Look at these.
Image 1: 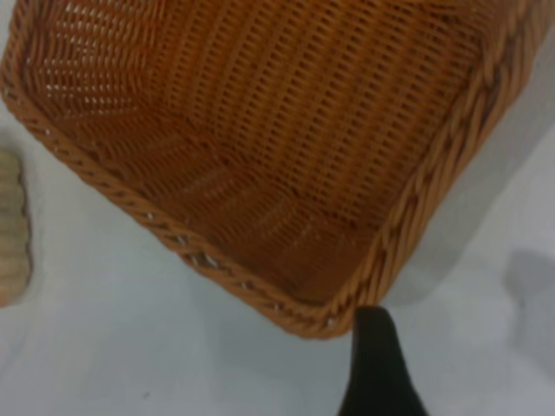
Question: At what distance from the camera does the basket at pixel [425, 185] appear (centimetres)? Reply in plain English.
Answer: Maybe 19.9 cm.

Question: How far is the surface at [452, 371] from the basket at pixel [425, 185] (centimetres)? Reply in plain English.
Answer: approx 13.1 cm

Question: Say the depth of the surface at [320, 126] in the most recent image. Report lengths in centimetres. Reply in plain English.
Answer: The surface at [320, 126] in the most recent image sits about 31.6 cm away.

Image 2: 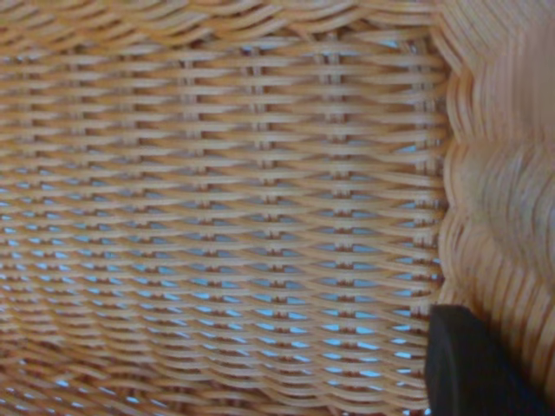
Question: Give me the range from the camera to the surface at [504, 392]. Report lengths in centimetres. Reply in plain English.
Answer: 8.8 cm or so.

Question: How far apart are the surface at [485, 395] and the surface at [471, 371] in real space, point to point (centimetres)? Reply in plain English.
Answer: Just about 0.7 cm.

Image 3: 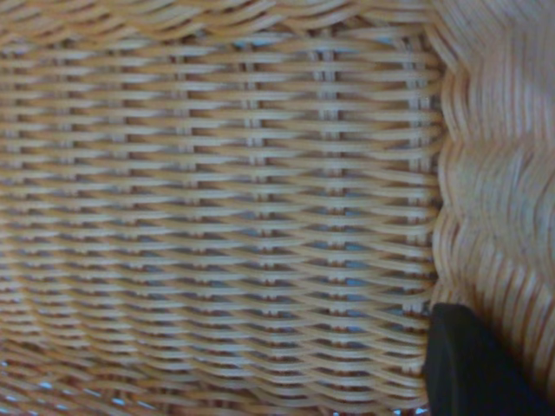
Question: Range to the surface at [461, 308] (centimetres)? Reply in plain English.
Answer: The depth is 12.1 cm.

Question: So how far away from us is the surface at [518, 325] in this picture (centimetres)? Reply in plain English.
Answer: Approximately 11.2 cm.

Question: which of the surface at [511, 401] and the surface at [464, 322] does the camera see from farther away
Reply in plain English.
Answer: Looks like the surface at [464, 322].

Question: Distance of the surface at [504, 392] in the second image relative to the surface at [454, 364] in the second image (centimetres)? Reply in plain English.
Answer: ~1.1 cm

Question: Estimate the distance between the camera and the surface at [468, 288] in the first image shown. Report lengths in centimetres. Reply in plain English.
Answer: Approximately 27.9 cm.

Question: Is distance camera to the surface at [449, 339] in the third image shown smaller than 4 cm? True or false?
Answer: false

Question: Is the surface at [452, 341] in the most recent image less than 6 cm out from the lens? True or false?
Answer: false

